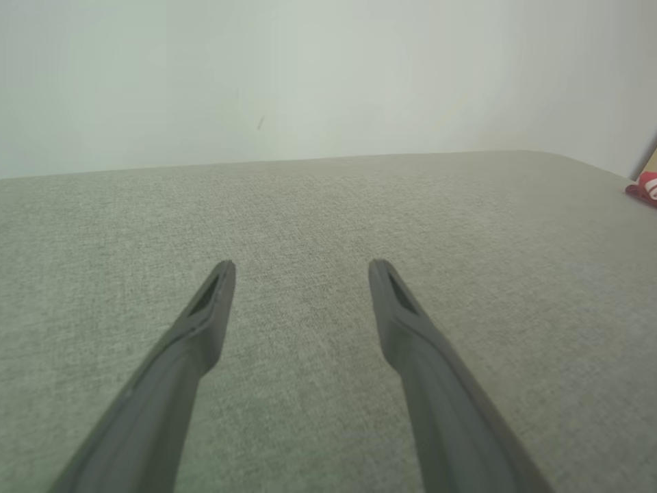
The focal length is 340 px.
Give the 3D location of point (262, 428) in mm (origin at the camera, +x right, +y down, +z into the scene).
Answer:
(-19, 54, 94)

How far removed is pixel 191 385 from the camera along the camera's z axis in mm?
71

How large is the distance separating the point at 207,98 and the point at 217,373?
41.1cm

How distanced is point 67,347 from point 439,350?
0.380 ft

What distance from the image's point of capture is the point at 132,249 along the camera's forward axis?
0.151m

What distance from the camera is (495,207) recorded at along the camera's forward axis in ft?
0.884

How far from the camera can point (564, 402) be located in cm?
12.5

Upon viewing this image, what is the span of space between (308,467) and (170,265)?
0.103m

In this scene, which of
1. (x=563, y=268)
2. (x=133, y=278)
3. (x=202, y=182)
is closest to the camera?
(x=133, y=278)

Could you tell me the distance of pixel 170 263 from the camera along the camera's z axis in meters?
0.147

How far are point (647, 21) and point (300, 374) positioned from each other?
1147 millimetres

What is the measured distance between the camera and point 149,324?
11.6 cm

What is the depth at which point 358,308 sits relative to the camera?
0.144m

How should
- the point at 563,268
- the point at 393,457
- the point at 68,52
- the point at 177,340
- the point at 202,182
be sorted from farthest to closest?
the point at 68,52
the point at 202,182
the point at 563,268
the point at 393,457
the point at 177,340

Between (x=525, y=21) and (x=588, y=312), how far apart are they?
2.154 feet

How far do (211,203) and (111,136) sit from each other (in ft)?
0.917

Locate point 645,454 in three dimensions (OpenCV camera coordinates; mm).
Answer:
(109, 71, 113)

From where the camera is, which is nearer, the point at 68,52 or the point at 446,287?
the point at 446,287

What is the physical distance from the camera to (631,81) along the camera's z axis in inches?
34.58

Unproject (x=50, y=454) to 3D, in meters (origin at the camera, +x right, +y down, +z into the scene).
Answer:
(-0.073, 0.055, 0.075)

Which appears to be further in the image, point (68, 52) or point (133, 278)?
point (68, 52)

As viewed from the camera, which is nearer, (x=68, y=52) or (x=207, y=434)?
(x=207, y=434)

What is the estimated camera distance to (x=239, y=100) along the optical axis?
17.40 inches
